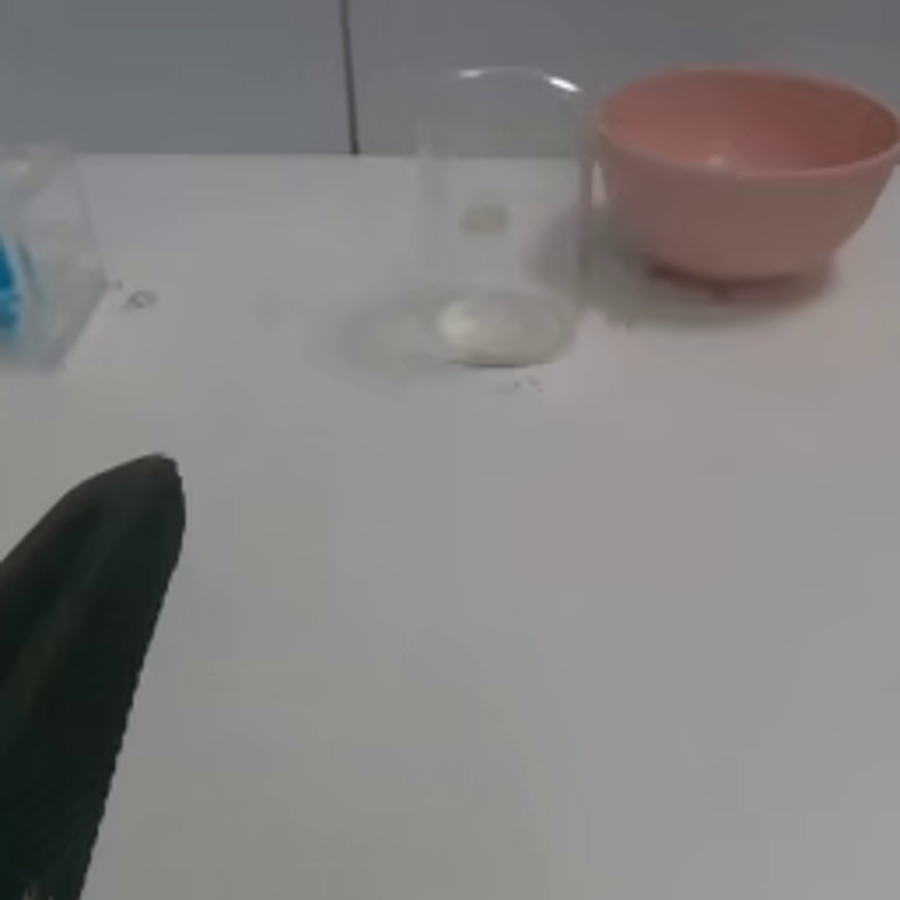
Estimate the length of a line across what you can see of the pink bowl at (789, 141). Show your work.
Real size ≈ 12.6 cm
Edges: (604, 175), (887, 175)
Size in pixels = 887 − 604 = 283 px
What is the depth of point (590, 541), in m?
0.414
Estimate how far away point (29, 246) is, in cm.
49.9
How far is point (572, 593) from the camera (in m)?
0.392
